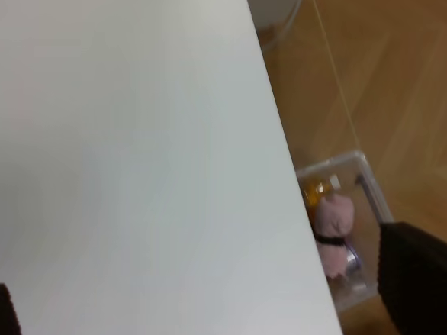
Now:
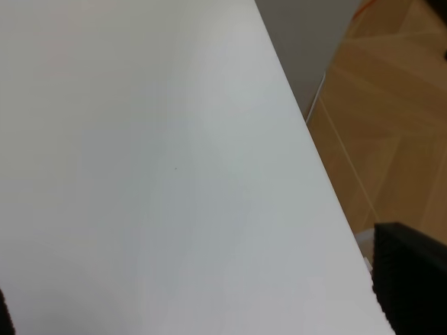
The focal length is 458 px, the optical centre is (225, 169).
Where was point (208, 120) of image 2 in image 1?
[178, 148]
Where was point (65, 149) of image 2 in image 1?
[32, 189]
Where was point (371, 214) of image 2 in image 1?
[347, 124]
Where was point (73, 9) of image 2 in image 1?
out of view
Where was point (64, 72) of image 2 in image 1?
[21, 89]
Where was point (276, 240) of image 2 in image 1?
[241, 285]
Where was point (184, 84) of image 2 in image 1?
[152, 101]
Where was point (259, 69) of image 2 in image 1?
[233, 79]
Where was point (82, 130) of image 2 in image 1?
[47, 164]
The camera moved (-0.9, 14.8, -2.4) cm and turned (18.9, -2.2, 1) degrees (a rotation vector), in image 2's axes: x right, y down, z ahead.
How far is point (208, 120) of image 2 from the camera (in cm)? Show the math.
In image 1: (178, 148)
Lens distortion: small
Corrected for the turn = (178, 148) rotated by (-18.9, 2.2, -1) degrees = (195, 303)
Disparity in y = 303 - 120 = 183 px
Pixels from centre = 303 - 169 = 134 px
Depth = (focal length * move down - pixels from centre * move ahead) / disparity = (458 * 14.8 - 134 * (-2.4)) / 183 = (6778.4 - (-321.6)) / 183 = 7100 / 183 = 38.8 cm
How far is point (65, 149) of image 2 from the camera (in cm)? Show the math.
In image 1: (32, 189)
Lens distortion: small
Corrected for the turn = (32, 189) rotated by (-18.9, 2.2, -1) degrees = (41, 350)
Disparity in y = 350 - 149 = 201 px
Pixels from centre = 350 - 169 = 181 px
Depth = (focal length * move down - pixels from centre * move ahead) / disparity = (458 * 14.8 - 181 * (-2.4)) / 201 = (6778.4 - (-434.4)) / 201 = 7212.8 / 201 = 35.9 cm
